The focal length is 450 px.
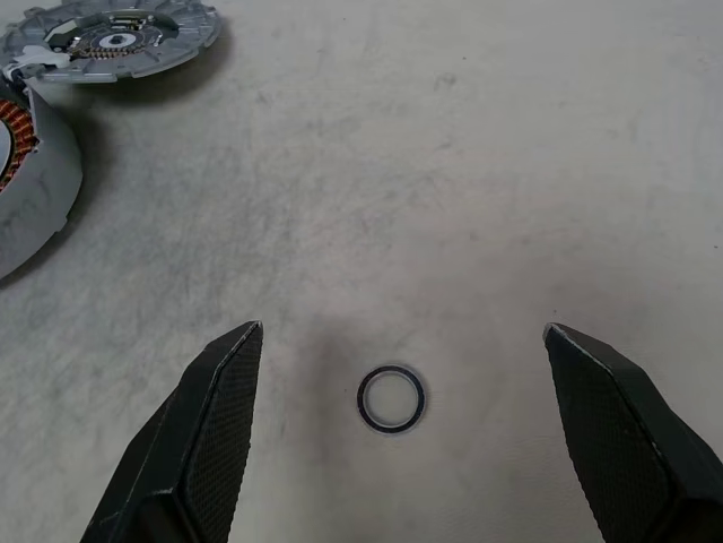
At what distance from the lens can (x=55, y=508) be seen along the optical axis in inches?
4.62

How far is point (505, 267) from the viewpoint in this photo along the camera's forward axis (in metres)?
0.147

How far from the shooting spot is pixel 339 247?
0.505ft

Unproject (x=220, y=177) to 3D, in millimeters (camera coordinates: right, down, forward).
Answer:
(-52, -36, 171)

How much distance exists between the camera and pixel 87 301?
0.481 ft

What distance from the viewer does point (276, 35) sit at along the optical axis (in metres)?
0.218

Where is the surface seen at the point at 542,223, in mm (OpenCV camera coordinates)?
(65, -16, 155)

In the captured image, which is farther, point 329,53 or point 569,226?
point 329,53

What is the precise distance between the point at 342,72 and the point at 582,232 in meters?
0.122

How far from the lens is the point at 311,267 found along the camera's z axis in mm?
151

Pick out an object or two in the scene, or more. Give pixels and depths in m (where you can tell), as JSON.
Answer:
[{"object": "motor housing", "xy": [28, 187], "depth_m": 0.142}, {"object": "small ring", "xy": [391, 399]}]

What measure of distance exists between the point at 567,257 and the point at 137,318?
0.143m

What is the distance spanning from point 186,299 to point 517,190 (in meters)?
0.122

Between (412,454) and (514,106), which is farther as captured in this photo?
(514,106)

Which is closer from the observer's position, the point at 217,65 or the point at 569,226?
the point at 569,226

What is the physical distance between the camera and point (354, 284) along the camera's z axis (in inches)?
5.80

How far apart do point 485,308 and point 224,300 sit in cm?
8.4

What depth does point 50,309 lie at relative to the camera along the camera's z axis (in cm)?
14.6
